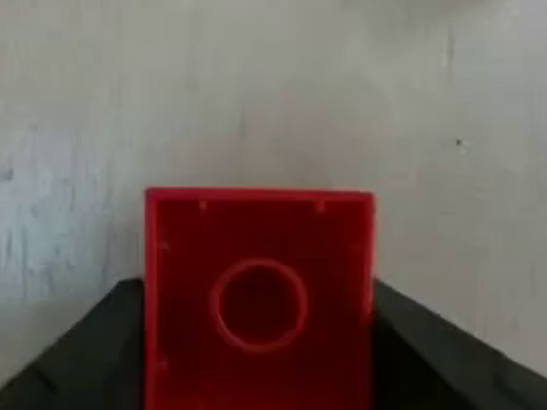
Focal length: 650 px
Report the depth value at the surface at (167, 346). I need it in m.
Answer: 0.090 metres
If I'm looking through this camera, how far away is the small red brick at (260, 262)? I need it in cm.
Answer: 9.1 centimetres
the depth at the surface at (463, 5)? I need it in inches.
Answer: 4.8 inches
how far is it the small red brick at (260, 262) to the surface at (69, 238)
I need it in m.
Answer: 0.038 metres
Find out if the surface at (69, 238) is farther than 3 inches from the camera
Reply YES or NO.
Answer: YES
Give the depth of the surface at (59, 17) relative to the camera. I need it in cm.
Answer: 11.1 centimetres
